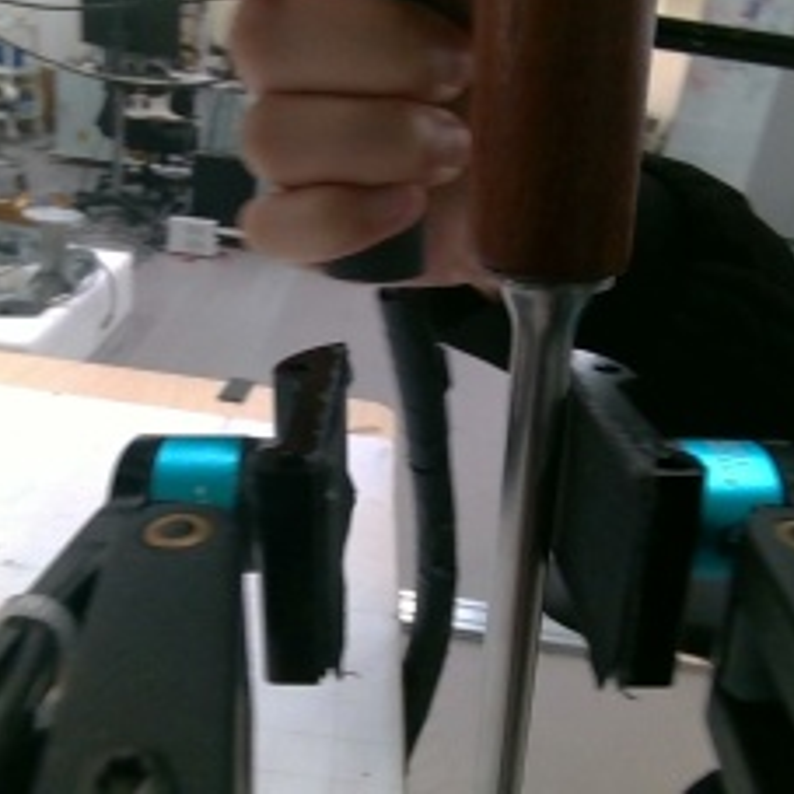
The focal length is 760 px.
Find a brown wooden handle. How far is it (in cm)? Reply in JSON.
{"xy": [564, 5], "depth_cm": 7.1}
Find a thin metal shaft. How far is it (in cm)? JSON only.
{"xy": [543, 306], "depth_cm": 8.3}
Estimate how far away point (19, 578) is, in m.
0.365
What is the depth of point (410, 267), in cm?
17.3
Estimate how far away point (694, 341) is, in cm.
25.7
